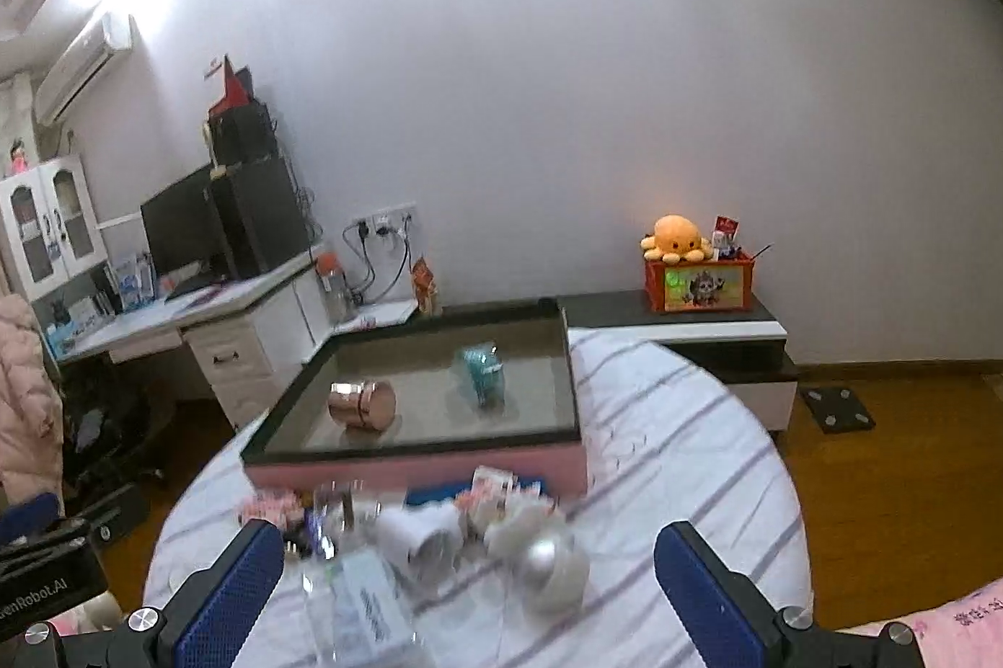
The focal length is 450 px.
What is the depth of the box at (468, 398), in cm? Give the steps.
Actual span ≈ 29.3 cm
Endpoints: (280, 398), (576, 398)
Span in pixels = 576 - 280 = 296 px
Depth = focal length · actual span / span in pixels = 450 · 29.3 / 296 = 44.5 cm
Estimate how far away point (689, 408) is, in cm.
36.1
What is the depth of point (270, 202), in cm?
127.6
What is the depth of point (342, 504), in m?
0.30
